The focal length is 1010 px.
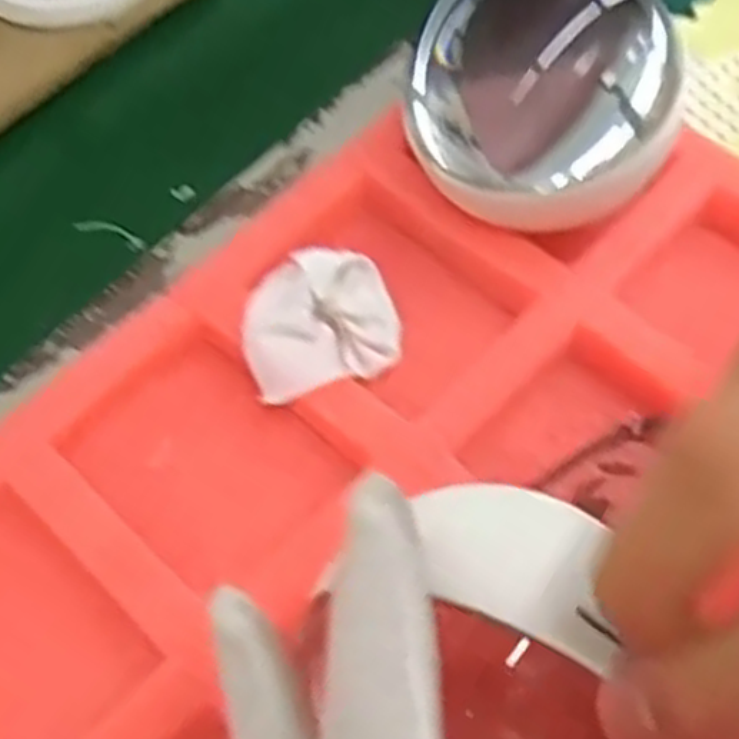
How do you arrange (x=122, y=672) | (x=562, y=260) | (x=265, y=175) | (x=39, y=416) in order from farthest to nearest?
(x=265, y=175)
(x=562, y=260)
(x=39, y=416)
(x=122, y=672)

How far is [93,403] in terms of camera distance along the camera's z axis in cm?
26.8

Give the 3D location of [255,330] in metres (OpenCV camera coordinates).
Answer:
(-0.031, -0.011, 0.272)

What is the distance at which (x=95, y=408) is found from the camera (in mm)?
267

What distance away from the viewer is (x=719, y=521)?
14.1cm

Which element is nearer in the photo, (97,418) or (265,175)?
(97,418)

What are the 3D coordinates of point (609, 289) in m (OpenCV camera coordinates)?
(0.067, -0.023, 0.289)

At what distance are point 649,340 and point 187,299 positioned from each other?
129mm

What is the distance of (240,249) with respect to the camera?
0.292m

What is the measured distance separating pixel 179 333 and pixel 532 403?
0.101 meters

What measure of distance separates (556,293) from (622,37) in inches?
2.79

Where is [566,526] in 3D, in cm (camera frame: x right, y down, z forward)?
(3.9, 3.2, 20.7)

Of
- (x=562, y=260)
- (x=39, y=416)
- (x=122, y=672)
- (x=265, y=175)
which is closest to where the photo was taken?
(x=122, y=672)

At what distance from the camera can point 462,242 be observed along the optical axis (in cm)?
29.6

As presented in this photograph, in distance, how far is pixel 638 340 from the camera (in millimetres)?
282

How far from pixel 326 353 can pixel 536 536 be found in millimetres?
95

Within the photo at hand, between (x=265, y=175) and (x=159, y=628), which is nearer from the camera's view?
(x=159, y=628)

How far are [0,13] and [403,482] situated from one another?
9.75 inches

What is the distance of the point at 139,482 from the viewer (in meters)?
0.262

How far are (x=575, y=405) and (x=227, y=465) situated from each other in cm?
9.8

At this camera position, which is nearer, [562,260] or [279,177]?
[562,260]

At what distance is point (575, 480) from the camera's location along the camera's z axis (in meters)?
0.274

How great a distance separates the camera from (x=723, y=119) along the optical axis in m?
0.362
